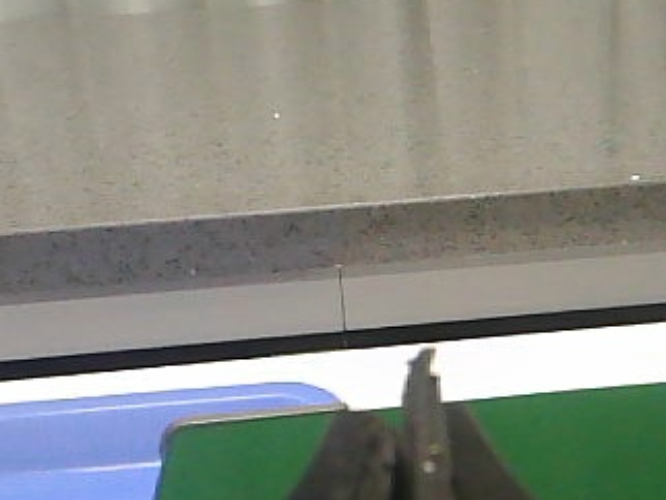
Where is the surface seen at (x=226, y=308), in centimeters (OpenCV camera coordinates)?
(-6.4, 3.5, 61.4)

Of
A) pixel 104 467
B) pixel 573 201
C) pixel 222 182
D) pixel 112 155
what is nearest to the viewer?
pixel 104 467

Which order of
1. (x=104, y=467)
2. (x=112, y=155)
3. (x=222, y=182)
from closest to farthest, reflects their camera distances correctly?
(x=104, y=467) < (x=222, y=182) < (x=112, y=155)

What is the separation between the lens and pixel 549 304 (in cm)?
61.9

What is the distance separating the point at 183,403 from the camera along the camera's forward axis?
52.5cm

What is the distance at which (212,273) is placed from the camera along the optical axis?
1.973ft

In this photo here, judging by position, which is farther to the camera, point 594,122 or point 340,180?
point 594,122

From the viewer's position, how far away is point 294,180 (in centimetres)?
62.7

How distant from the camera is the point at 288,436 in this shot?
0.423m

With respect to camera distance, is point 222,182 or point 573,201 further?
point 222,182

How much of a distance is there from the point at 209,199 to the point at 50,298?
0.109 metres

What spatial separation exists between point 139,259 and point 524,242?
225 mm

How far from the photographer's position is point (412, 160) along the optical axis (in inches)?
25.42

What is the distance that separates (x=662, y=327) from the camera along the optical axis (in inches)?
24.06

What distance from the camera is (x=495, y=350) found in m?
0.605

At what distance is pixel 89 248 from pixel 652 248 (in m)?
0.331

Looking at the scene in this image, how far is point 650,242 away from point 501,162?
0.103m

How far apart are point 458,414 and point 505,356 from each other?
494 mm

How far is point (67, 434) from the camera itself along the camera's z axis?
524mm

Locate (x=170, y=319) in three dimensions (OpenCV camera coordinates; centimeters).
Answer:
(-9.7, 4.1, 61.7)

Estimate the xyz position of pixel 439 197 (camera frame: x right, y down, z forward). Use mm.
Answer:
(62, -31, 584)

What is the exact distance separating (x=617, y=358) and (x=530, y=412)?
184mm
